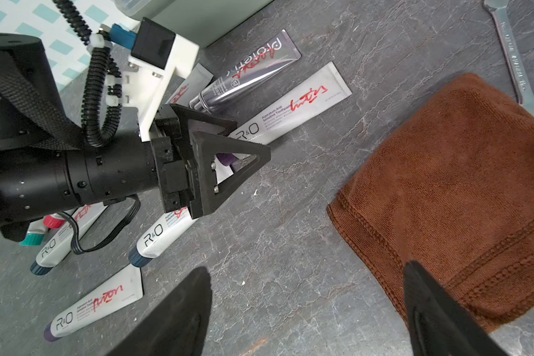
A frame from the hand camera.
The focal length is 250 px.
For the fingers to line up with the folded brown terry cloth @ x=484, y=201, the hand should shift fourteen centimetres right.
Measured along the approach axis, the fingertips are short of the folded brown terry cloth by ten centimetres.
